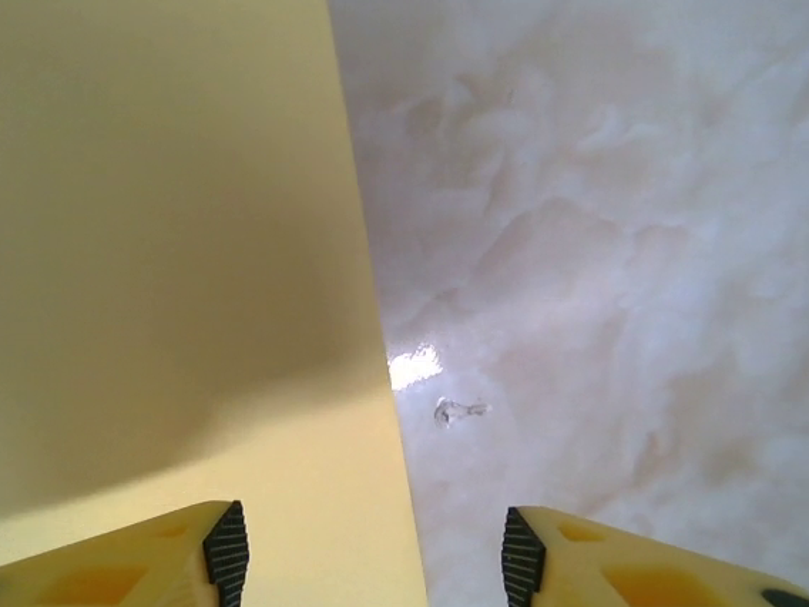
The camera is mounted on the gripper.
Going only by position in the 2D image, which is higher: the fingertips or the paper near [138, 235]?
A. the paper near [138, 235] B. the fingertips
A. the paper near [138, 235]
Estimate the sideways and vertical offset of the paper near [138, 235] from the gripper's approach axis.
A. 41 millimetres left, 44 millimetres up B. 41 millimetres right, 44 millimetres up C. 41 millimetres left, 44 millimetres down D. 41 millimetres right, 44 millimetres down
A. 41 millimetres left, 44 millimetres up
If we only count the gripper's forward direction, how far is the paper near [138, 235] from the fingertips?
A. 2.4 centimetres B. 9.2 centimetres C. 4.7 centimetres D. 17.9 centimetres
A. 2.4 centimetres
